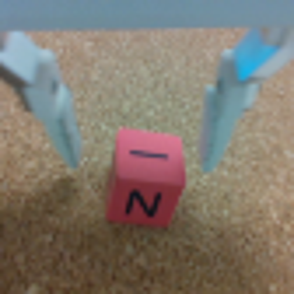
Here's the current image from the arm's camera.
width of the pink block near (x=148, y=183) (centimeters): 3.3
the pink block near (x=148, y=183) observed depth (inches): 6.7
